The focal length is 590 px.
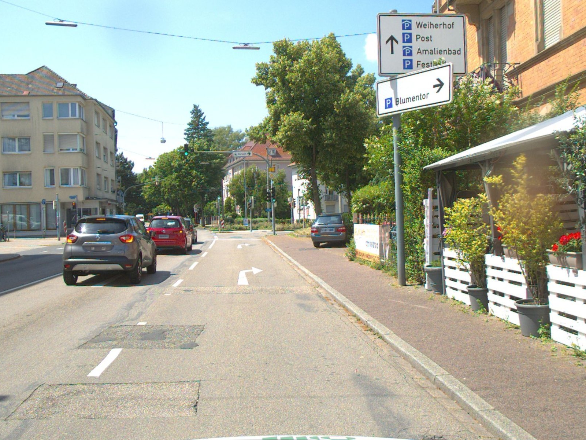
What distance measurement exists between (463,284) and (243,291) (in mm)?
4620

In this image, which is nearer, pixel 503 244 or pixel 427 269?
pixel 503 244

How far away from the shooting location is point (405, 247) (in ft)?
41.9

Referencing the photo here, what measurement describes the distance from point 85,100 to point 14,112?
6328mm

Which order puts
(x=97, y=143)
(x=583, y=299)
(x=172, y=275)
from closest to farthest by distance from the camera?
(x=583, y=299) → (x=172, y=275) → (x=97, y=143)

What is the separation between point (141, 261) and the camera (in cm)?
1414

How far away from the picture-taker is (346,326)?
28.2 ft

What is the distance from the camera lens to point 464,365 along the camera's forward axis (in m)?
6.01

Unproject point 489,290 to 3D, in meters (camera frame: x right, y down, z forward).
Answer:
(2.85, 0.98, 8.65)

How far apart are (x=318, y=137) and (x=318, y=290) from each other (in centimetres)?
2523

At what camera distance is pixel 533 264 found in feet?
23.7

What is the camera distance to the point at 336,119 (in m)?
35.4

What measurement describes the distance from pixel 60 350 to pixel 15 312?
359cm

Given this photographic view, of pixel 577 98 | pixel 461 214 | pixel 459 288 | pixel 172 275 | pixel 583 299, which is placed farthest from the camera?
pixel 172 275

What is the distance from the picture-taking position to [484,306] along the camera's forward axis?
856 cm

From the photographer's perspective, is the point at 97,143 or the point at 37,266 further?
the point at 97,143

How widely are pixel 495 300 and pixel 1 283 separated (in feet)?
39.7

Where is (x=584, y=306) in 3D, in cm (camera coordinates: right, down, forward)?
(300, 85, 619)

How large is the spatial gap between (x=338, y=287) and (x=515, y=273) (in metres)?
5.55

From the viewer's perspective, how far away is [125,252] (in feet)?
43.7

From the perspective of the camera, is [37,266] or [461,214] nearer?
[461,214]

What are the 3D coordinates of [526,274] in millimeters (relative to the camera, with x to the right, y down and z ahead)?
(2803, 620, 7177)

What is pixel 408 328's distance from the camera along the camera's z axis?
314 inches
